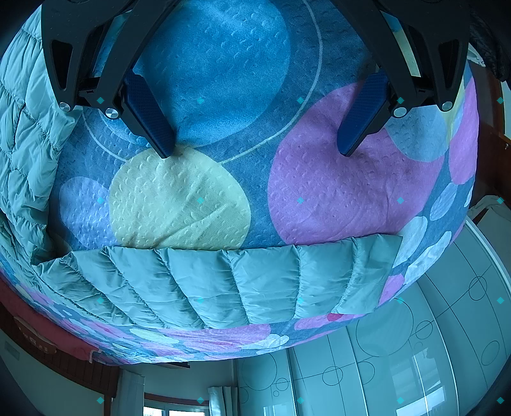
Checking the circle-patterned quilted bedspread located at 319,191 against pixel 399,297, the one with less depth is the circle-patterned quilted bedspread located at 319,191.
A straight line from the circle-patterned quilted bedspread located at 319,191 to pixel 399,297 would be 1707 mm long.
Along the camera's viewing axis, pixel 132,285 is 151 mm out.
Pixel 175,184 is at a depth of 112 mm.
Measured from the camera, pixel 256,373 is 1572 mm away.
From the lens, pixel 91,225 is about 124 mm away.
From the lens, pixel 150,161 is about 102 mm away.
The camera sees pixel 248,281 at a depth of 151 mm.
